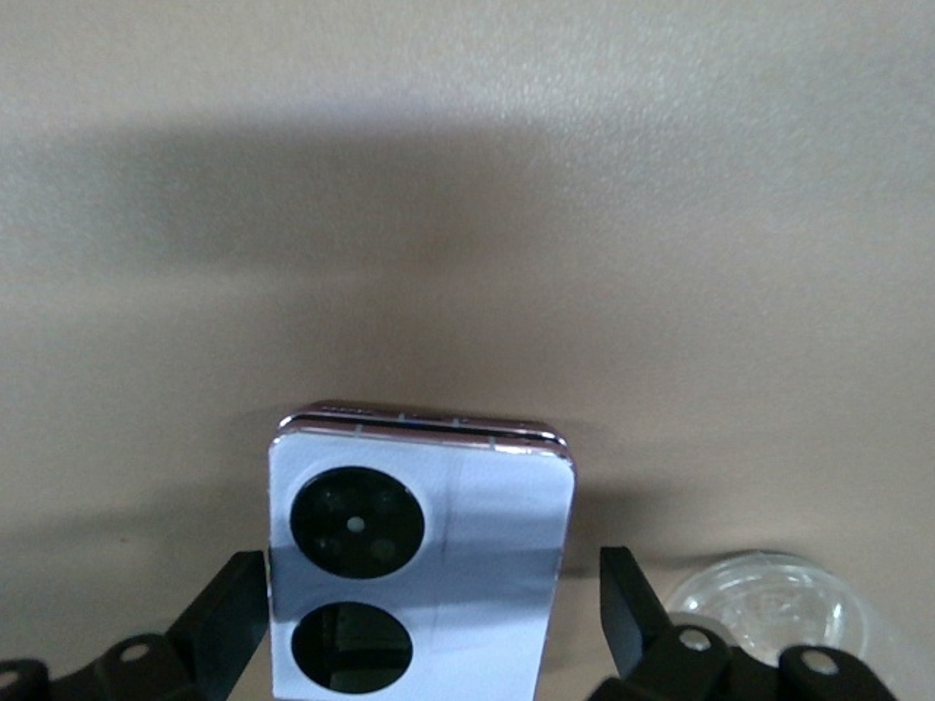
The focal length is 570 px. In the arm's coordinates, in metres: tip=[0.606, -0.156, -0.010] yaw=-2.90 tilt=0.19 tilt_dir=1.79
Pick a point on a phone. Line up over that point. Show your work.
Phone: pixel (437, 504)
Where the gripper would land: (433, 558)
Error right in the picture ~ 0.002 m
Error up in the picture ~ 0.030 m
Picture right, in the arm's axes = (cos(yaw), sin(yaw)) = (cos(-2.90), sin(-2.90)) = (-0.971, -0.239)
Picture up, in the arm's axes = (-sin(yaw), cos(yaw)) = (0.239, -0.971)
Move = error right * picture right + error up * picture up = 0.002 * (-0.971, -0.239) + 0.030 * (0.239, -0.971) = (0.005, -0.030) m
Target = tip + move = (0.606, -0.156) + (0.005, -0.030) = (0.611, -0.186) m
Length of the move = sqrt(0.005**2 + (-0.030)**2) = 0.030 m
Lined up before the move (within 0.02 m)? 0.030 >= 0.02, so no
